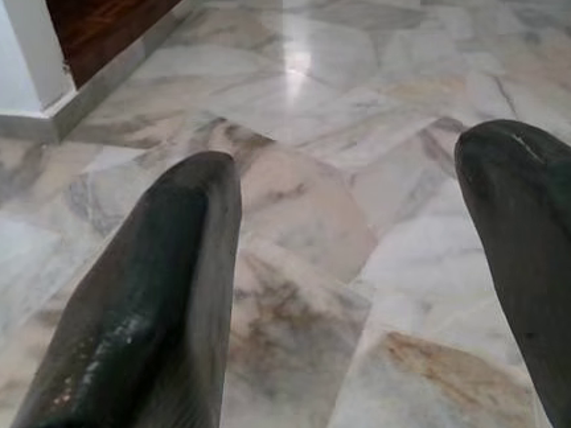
viewer distance to the point at <514, 315>: 0.083 m
viewer distance to the point at <74, 105>: 1.502 m
viewer distance to the point at <498, 143>: 0.089 m
